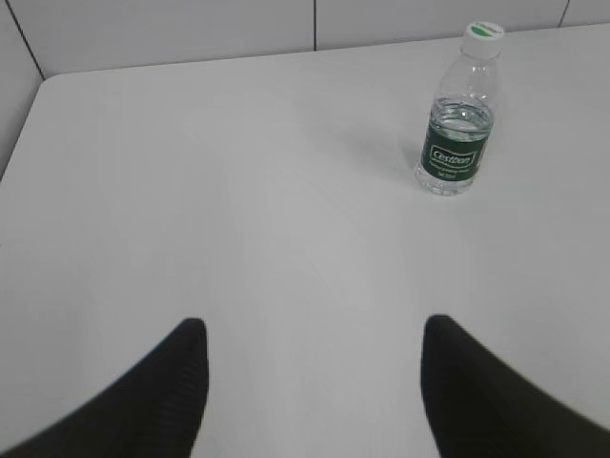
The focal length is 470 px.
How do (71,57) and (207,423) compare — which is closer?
(207,423)

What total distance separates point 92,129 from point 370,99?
0.364 m

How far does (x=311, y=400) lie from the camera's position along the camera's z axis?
36.3cm

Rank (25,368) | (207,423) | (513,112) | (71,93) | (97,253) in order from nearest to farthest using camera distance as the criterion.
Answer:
(207,423) → (25,368) → (97,253) → (513,112) → (71,93)

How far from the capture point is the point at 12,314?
427mm

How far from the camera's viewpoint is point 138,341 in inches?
15.90

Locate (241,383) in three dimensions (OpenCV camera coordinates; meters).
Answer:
(-0.050, 0.135, 0.375)

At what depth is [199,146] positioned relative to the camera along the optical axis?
0.578 metres

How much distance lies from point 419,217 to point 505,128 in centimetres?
19.0

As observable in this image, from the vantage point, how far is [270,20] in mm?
680

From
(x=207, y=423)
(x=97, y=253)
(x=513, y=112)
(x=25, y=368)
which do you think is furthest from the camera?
(x=513, y=112)

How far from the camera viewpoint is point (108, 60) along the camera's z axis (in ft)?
2.276

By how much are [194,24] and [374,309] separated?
487 mm

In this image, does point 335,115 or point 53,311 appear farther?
point 335,115

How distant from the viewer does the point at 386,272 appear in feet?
1.447

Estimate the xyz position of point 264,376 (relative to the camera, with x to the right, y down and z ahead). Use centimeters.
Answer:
(-3.2, 13.1, 37.8)

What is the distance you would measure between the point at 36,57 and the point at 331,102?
42.6cm

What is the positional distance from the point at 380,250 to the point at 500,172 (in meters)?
0.179

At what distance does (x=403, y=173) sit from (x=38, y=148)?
44.6cm

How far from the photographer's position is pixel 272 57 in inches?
28.01

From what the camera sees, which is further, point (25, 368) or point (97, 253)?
point (97, 253)

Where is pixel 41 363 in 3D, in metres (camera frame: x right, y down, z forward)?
(-0.219, 0.124, 0.394)

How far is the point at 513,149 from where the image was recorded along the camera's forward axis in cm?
55.2
